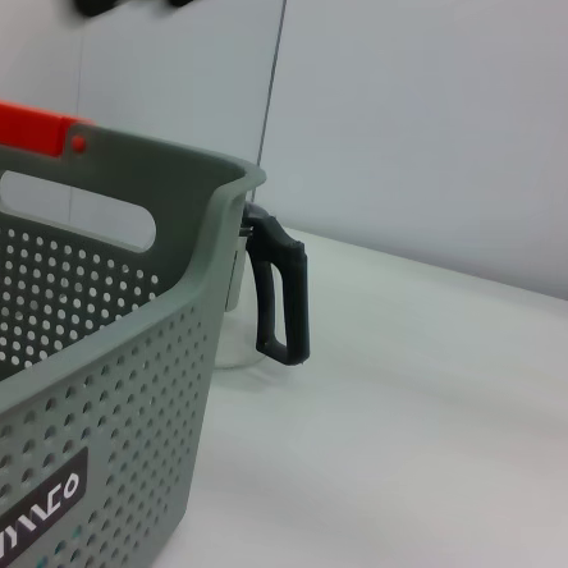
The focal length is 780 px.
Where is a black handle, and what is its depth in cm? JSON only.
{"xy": [271, 244], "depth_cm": 55.2}
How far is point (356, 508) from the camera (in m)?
0.455
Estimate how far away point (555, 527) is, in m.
0.464
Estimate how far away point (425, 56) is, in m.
0.863
